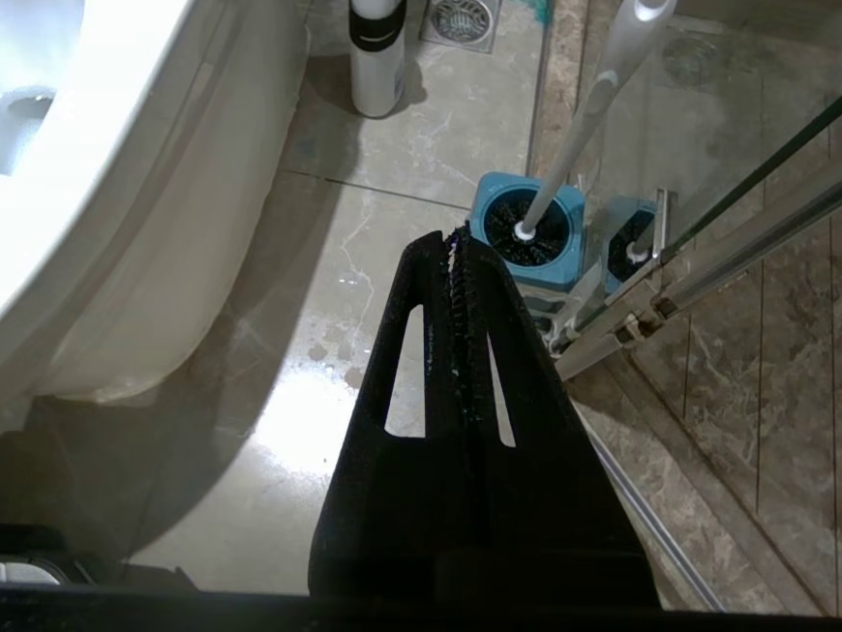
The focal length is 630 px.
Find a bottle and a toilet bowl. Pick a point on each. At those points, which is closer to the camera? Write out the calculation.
Bottle: at (369, 76), depth: about 73.1 cm
Toilet bowl: at (33, 83), depth: about 53.8 cm
Comparison: 53.8 < 73.1
Closer to the camera: toilet bowl
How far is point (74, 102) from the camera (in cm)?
33.3
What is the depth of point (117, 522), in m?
0.64
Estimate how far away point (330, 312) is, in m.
0.72
